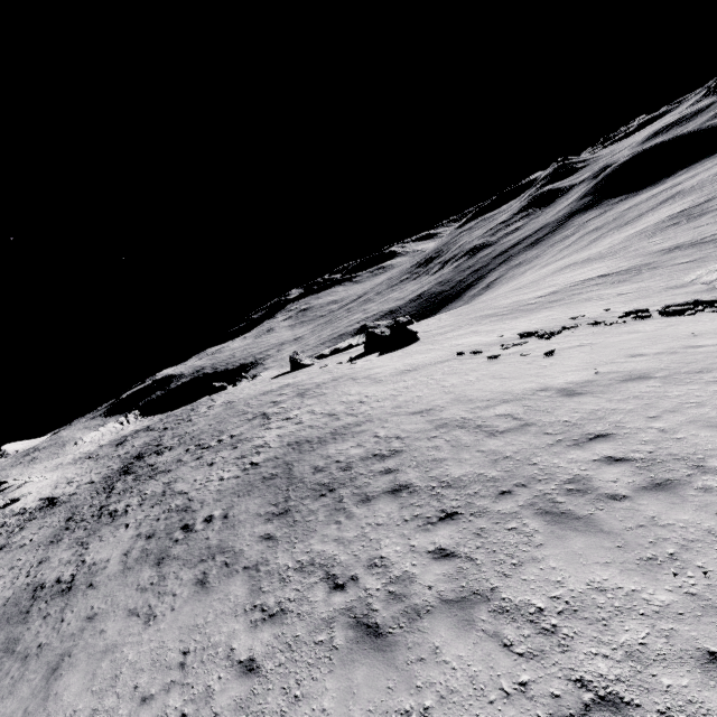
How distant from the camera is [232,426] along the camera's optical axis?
26.7 meters

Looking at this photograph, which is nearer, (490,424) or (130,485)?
(490,424)

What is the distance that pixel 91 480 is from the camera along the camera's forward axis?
34656 mm

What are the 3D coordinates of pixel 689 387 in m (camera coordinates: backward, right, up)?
(-9.38, 8.66, -0.75)

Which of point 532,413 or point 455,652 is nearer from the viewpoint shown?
point 455,652

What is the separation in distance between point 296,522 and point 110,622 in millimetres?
5847

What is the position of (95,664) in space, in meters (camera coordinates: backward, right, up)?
(-8.70, -6.38, -7.44)

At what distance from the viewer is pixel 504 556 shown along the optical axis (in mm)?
6426

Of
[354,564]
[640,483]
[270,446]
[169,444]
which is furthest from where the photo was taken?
[169,444]

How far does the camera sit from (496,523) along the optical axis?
23.7 ft

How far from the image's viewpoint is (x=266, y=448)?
18.4 m

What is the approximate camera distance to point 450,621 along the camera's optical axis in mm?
5727

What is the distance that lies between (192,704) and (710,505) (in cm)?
943

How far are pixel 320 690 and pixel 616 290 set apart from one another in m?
38.2

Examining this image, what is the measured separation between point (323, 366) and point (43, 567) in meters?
25.8

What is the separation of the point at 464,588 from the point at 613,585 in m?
2.21

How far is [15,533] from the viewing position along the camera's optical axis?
28.2 m

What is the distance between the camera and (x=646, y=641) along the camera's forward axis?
4383 millimetres

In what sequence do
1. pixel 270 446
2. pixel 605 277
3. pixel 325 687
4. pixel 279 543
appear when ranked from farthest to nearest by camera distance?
pixel 605 277
pixel 270 446
pixel 279 543
pixel 325 687

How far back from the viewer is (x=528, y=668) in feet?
15.3

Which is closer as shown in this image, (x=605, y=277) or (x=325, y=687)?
(x=325, y=687)

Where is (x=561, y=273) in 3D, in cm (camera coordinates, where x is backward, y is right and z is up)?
(-5512, 3127, 1301)

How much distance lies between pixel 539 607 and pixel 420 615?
1902mm
